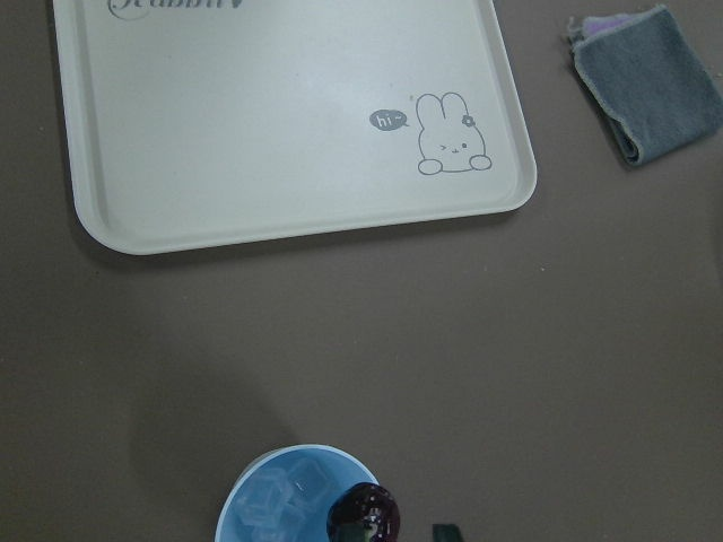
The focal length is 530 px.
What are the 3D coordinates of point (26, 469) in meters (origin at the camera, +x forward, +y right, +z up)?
(0.268, -0.172, -0.100)

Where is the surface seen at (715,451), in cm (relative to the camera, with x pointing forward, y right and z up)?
(39.3, 26.6, -13.3)

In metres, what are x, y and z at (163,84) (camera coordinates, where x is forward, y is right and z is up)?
(0.331, -0.125, 0.120)

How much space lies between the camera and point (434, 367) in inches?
13.50

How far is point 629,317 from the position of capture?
0.40 metres

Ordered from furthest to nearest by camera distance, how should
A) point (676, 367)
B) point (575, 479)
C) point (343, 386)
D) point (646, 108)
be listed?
point (646, 108) > point (676, 367) > point (575, 479) > point (343, 386)

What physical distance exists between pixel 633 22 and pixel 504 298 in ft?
0.94

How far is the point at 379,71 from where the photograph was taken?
0.38 meters

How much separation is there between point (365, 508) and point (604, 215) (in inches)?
12.08

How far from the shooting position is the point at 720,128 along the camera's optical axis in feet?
1.52

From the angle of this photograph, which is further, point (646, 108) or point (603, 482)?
point (646, 108)

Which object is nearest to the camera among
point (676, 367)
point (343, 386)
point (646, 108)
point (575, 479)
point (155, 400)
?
point (155, 400)

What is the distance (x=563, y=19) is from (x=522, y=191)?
0.564ft

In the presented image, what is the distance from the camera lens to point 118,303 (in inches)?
11.69

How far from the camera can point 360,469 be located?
0.23 meters

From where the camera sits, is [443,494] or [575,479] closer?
[443,494]

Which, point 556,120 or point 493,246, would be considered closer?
point 493,246

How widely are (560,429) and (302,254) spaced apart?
21.2 cm

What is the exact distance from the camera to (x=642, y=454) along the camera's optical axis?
1.226 feet

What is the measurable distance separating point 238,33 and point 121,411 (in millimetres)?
251

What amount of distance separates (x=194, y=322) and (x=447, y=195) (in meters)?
0.19

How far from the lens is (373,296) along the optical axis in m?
0.34

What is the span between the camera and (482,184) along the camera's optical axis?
38.3cm
